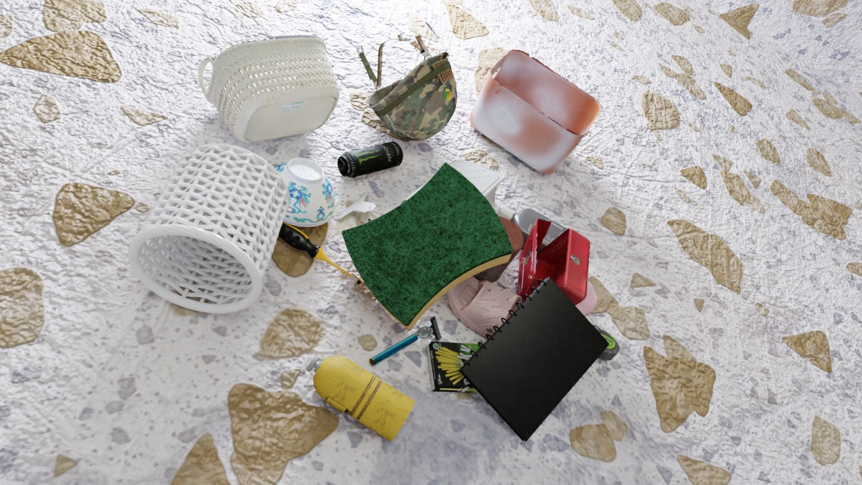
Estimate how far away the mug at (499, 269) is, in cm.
119.5
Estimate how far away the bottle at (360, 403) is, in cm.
92.9
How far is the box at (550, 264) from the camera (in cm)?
118.8
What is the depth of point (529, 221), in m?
1.28
